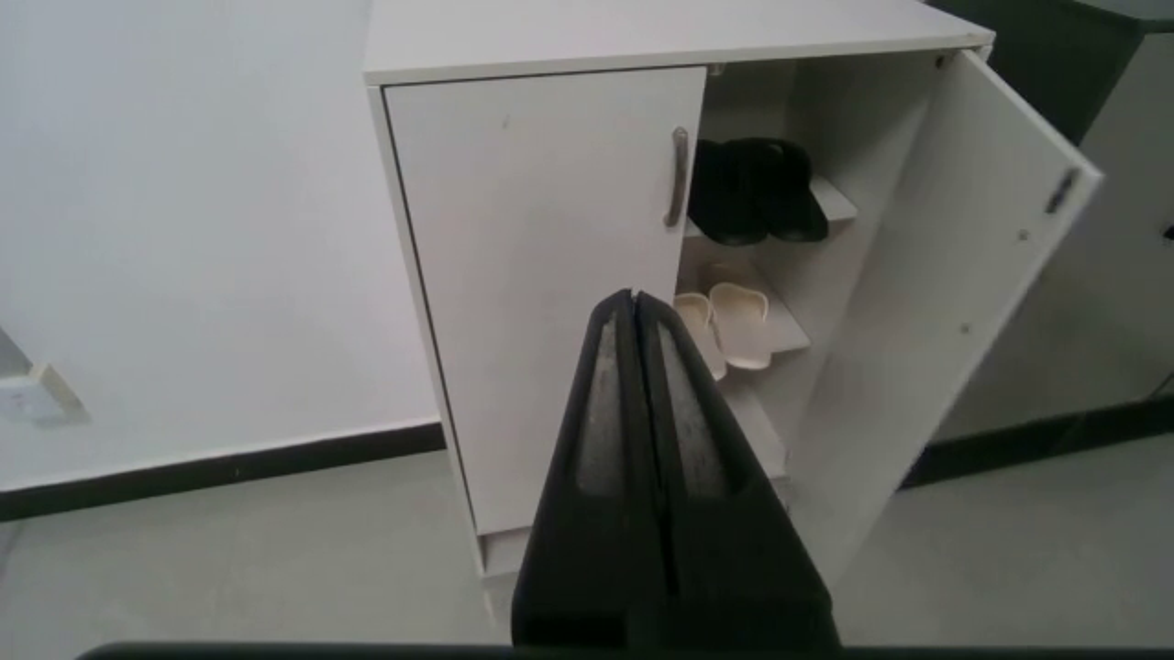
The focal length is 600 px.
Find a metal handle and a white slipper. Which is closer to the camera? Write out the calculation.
Metal handle: at (679, 134), depth ≈ 56.0 cm
White slipper: at (699, 312), depth ≈ 95.1 cm
Depths: 56.0 < 95.1
Answer: metal handle
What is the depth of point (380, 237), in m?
0.916
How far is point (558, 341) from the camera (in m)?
0.708
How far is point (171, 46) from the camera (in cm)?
70.4
